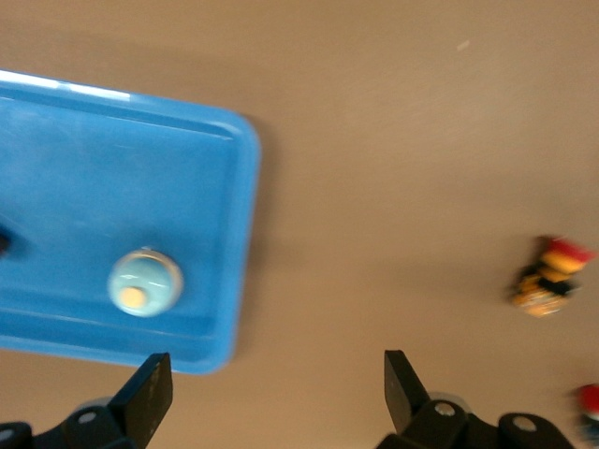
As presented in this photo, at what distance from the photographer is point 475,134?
340 millimetres

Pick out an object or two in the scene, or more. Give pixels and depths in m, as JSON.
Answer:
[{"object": "bell", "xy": [144, 283], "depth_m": 0.328}]

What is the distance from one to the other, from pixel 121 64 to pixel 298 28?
0.160 meters

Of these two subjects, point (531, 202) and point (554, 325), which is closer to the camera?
point (531, 202)

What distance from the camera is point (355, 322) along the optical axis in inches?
15.27

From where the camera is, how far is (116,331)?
0.377 m

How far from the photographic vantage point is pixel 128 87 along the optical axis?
0.324 m

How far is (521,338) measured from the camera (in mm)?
396

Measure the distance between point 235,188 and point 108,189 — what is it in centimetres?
13.0

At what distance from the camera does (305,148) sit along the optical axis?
34.1 cm

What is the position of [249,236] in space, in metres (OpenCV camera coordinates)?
(-0.052, 0.010, 0.362)

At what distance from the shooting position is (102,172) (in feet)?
1.119

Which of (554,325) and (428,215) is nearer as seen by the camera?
(428,215)

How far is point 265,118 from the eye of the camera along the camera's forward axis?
1.092ft

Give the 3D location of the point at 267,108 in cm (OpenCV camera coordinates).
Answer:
(-3.2, -10.7, 33.1)

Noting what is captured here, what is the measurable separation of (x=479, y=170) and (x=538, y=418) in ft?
0.968

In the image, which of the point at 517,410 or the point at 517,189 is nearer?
the point at 517,189

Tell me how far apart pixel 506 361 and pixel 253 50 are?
0.420 meters
